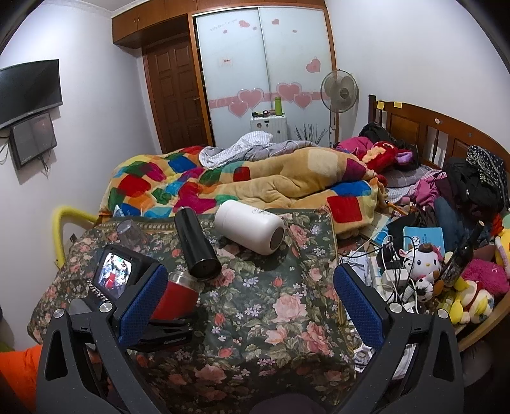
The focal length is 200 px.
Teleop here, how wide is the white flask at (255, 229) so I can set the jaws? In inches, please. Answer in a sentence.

The physical width of the white flask at (255, 229) comes out to 3.1 inches.

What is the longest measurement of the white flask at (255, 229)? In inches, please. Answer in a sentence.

The actual length of the white flask at (255, 229) is close to 5.6 inches.

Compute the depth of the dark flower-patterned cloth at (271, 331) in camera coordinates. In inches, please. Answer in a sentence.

By my estimate, the dark flower-patterned cloth at (271, 331) is 10.3 inches from the camera.

